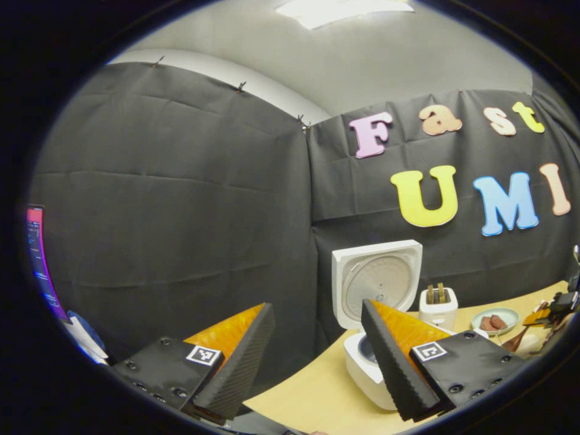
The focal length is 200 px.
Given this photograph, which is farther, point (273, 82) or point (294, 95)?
point (294, 95)

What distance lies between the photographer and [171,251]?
585mm

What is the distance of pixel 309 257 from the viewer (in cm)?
116.0

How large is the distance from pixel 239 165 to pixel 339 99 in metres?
2.751

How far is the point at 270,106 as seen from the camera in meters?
1.131

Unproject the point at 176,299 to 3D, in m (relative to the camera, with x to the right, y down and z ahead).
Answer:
(-0.424, 0.333, 0.556)

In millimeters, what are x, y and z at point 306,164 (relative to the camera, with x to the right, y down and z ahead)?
(107, -429, 1310)

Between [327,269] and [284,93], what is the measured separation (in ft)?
9.315

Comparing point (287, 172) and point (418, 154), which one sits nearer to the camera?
point (418, 154)

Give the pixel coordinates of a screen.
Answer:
[40,260]

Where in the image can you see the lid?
[378, 281]

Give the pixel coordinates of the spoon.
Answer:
(514, 341)

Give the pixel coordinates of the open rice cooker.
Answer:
(363, 368)

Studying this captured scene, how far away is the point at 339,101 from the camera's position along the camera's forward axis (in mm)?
2597

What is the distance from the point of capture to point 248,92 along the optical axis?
97.2 cm

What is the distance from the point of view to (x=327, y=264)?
1.136 meters

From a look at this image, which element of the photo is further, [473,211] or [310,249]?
[310,249]

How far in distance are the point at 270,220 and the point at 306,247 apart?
0.315 meters

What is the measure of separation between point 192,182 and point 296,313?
93.5 cm

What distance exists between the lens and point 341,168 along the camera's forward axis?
3.814 ft

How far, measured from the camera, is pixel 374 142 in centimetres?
101.7
